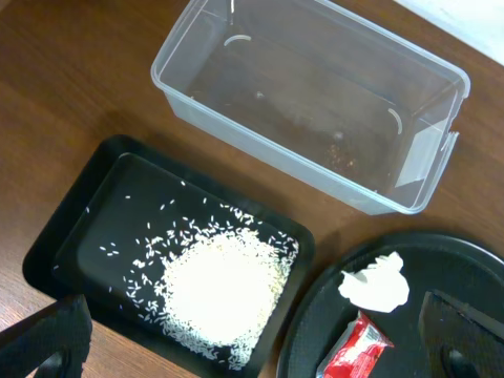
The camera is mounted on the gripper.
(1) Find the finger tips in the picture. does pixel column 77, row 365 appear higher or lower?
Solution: lower
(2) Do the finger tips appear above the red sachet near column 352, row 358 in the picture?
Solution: yes
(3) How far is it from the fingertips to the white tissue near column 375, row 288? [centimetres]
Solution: 32.3
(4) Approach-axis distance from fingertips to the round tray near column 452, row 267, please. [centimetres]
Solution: 27.4
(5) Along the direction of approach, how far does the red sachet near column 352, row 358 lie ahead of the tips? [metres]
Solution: 0.190
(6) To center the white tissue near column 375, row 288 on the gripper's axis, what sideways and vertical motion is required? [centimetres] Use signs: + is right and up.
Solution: 13.1, -19.4
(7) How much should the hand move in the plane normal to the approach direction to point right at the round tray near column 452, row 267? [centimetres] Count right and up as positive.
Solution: 24.6, -20.6
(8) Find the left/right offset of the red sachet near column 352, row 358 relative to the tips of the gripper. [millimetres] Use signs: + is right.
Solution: 106
